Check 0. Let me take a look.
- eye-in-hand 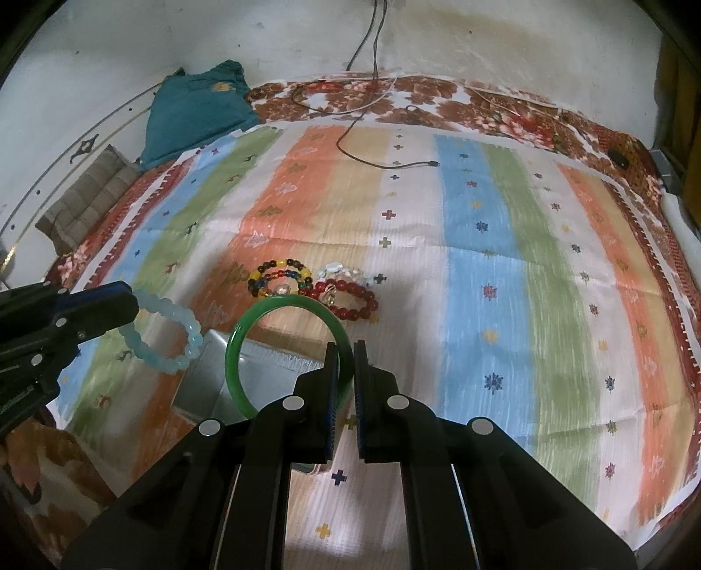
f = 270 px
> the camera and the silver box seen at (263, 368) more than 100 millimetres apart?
yes
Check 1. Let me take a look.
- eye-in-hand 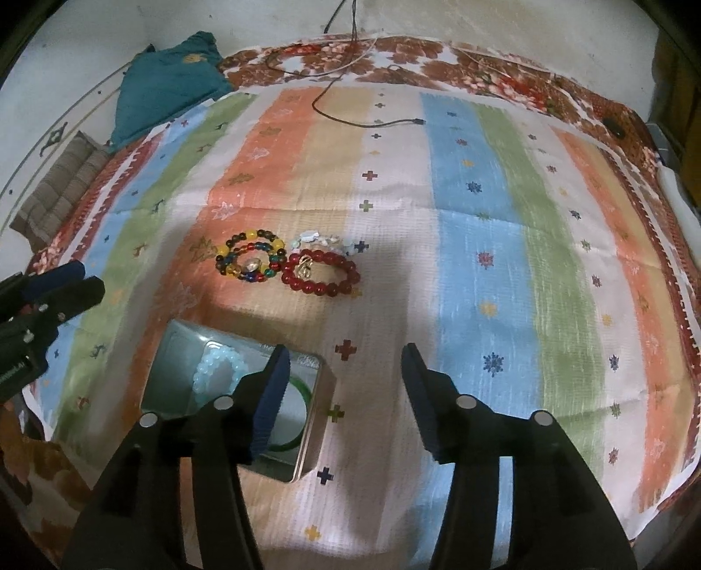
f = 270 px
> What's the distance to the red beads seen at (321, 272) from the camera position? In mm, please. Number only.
275
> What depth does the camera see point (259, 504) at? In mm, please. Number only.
163
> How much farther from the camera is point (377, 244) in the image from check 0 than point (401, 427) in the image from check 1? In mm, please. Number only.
159
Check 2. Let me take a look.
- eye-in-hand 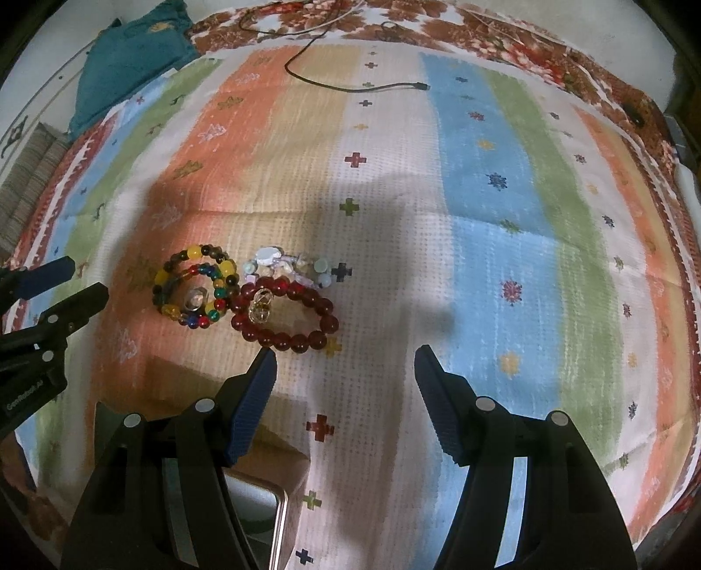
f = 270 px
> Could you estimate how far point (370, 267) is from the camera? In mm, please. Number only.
199
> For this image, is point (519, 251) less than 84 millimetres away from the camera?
no
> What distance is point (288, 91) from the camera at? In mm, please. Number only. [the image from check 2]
284
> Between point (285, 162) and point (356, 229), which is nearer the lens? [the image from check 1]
point (356, 229)
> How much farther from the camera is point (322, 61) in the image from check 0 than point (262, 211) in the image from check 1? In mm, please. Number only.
401
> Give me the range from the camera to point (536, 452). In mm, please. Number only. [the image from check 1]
50
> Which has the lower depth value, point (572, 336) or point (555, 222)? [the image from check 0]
point (572, 336)
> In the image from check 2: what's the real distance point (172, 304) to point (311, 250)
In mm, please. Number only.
126
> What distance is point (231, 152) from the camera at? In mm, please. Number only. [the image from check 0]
566
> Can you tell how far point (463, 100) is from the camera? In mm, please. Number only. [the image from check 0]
626
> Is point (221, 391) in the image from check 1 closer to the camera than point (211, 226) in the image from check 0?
yes
